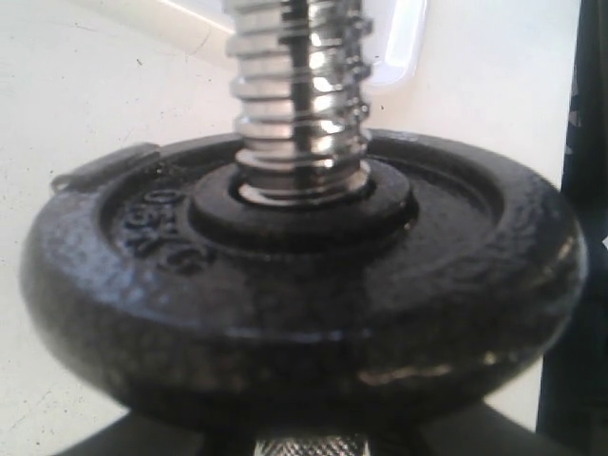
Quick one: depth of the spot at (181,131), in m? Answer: The spot at (181,131) sits about 0.212 meters away.
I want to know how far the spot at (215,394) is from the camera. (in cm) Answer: It's 6.2 centimeters away.
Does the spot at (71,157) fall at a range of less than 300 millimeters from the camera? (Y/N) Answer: Y
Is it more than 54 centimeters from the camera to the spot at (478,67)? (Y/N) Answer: N
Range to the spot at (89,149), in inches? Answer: 7.7 inches or so.
